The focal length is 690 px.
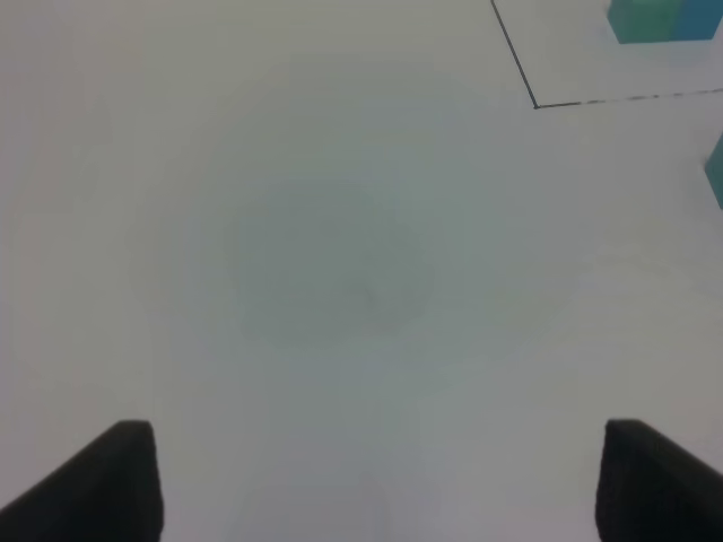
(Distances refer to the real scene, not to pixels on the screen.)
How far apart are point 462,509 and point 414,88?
32.8cm

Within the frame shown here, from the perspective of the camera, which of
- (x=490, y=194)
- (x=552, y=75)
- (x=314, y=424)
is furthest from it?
(x=552, y=75)

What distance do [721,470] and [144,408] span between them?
0.316 metres

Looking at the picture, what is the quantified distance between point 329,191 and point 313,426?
17.5 cm

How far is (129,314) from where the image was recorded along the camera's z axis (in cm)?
42.6

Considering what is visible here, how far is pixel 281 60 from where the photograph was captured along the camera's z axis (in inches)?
22.31

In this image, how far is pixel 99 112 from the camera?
531 mm

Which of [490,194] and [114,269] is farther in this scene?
[490,194]

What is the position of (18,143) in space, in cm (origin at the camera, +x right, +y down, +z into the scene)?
(-25.2, -9.1, 51.1)

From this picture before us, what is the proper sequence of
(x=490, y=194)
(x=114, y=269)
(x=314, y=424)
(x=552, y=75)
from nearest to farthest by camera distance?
(x=314, y=424) → (x=114, y=269) → (x=490, y=194) → (x=552, y=75)

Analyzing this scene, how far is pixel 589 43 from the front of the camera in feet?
1.901

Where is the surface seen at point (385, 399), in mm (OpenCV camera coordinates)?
(14, 75, 392)

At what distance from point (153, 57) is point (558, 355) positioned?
0.399 metres

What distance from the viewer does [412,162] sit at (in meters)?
0.501

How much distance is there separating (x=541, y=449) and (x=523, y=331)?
74 millimetres

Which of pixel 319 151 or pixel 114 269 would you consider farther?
pixel 319 151

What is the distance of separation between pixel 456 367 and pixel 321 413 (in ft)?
0.275

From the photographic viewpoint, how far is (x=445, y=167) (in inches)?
19.57

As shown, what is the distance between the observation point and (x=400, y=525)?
13.86 inches

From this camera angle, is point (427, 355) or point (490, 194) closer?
point (427, 355)

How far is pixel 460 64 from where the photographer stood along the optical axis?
56.4 centimetres

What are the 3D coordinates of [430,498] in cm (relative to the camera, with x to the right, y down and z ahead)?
(3.7, 12.1, 36.0)

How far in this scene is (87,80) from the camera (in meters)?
0.552
